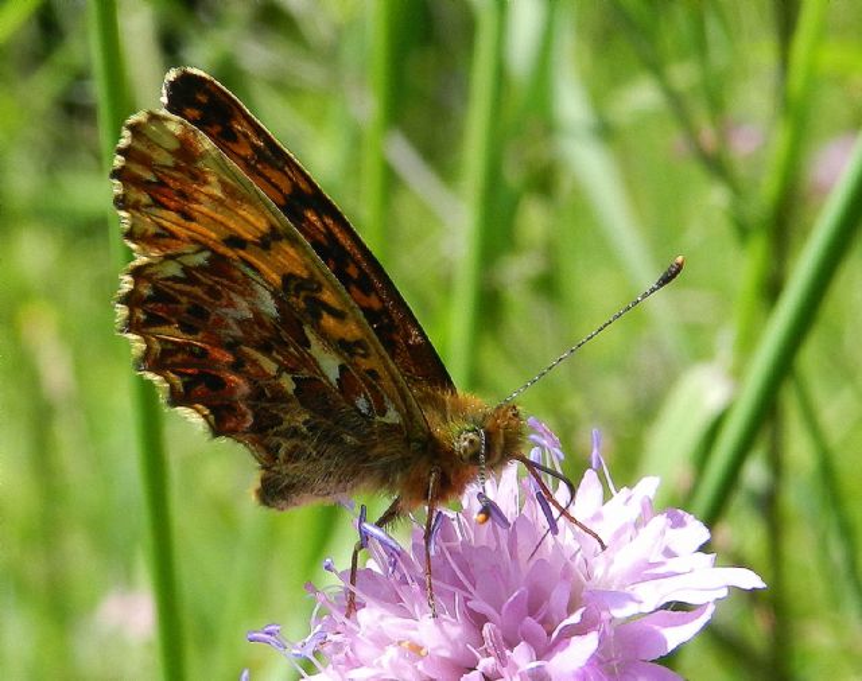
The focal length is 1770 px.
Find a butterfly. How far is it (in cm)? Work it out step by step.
Pixel: (286, 318)
Opposite edges: (128, 120), (431, 608)
Size in pixels = √((431 − 128)² + (608 − 120)²) = 574 px
Actual size ≈ 3.0 cm
Distance from the camera = focal length × actual size ÷ size in pixels = 1770 × 3.0 ÷ 574 = 9.3 cm
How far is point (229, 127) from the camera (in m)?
0.091
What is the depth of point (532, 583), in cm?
8.4
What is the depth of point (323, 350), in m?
0.093
